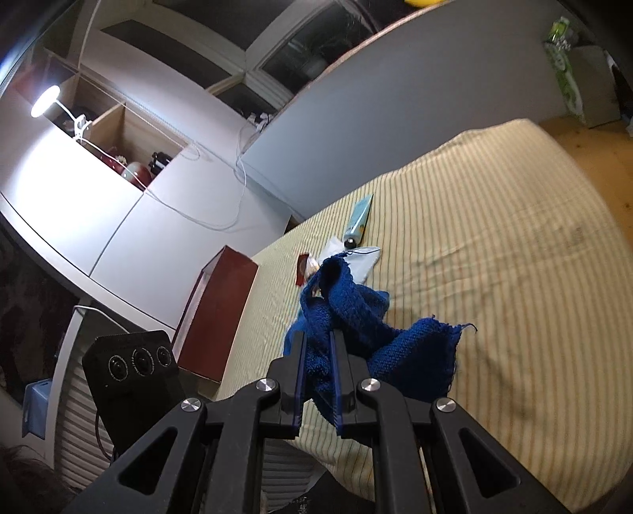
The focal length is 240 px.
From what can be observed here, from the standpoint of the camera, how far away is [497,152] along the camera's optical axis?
203mm

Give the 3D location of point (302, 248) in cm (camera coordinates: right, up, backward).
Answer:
(-2.4, 5.2, -46.5)

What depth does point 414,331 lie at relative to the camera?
113 mm

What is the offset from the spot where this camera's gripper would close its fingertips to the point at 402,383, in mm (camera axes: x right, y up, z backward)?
(46, -22, 14)

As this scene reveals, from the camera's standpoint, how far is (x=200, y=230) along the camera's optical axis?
0.696 m

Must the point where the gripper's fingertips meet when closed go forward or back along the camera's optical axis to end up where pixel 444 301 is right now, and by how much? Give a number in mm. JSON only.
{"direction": "forward", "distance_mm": 65}

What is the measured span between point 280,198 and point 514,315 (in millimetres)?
913

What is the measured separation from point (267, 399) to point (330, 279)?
8.2 centimetres

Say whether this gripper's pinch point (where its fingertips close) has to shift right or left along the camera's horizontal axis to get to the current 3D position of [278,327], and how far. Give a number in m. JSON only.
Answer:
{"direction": "left", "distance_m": 0.059}

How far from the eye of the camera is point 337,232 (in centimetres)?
39.2

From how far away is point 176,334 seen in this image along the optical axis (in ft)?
1.862

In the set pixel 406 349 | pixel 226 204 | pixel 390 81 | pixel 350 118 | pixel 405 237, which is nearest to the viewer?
pixel 406 349

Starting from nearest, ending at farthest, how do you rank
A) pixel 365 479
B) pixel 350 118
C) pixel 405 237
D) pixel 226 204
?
pixel 365 479, pixel 405 237, pixel 350 118, pixel 226 204

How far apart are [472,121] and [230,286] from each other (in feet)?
2.515

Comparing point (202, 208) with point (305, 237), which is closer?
point (305, 237)

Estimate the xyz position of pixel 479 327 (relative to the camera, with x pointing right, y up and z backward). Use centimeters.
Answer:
(13.2, -4.2, -15.8)

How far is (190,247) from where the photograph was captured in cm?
66.3

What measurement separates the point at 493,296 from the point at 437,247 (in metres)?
0.083

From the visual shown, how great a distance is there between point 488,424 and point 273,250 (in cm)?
53.9

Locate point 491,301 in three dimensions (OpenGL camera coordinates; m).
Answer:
(0.145, -0.022, -0.159)

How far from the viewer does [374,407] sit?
0.066 m

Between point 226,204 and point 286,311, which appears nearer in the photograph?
point 286,311

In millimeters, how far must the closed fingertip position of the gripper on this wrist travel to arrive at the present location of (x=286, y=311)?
263

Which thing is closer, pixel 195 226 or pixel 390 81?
pixel 390 81

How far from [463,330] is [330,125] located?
66.5 cm

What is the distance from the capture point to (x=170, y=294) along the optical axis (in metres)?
0.590

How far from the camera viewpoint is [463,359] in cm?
15.6
